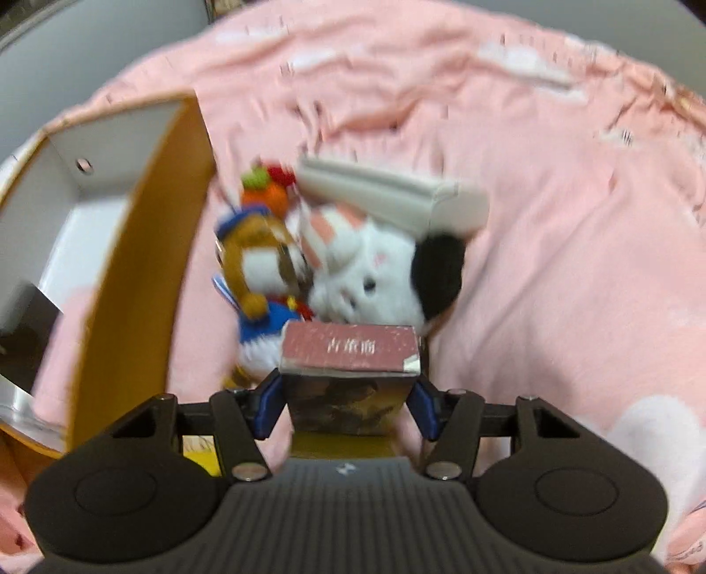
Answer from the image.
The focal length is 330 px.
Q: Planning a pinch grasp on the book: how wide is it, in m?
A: 0.044 m
